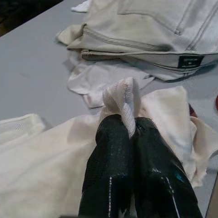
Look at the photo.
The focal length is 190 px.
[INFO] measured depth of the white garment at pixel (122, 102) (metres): 0.083
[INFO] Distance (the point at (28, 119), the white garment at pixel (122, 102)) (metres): 0.287
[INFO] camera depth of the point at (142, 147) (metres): 0.066
